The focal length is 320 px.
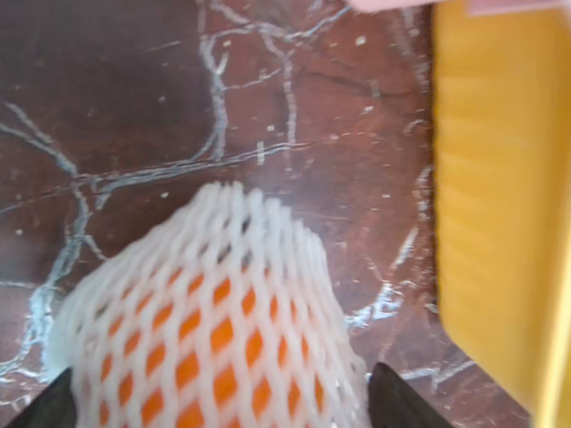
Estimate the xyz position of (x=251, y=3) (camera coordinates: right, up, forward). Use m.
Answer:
(-0.012, 0.070, 0.111)

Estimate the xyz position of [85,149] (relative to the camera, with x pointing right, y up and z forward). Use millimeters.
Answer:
(-69, 21, 100)

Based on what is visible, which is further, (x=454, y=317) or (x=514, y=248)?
(x=454, y=317)

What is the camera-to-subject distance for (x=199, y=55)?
10.8 centimetres

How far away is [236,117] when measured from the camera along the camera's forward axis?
4.81 inches

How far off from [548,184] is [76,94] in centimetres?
15.8

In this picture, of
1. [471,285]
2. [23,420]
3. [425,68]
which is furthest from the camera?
[471,285]

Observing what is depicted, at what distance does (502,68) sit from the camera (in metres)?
0.123

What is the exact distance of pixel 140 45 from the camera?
98 millimetres

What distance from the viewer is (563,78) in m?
0.108

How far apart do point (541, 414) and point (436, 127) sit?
12.2 centimetres

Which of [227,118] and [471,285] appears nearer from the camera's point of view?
[227,118]

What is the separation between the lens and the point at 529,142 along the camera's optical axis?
0.126 metres

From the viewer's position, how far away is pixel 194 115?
0.114 m

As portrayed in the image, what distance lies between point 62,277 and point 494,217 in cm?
17.3

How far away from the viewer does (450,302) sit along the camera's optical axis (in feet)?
0.651

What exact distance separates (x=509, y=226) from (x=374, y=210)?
0.167 feet
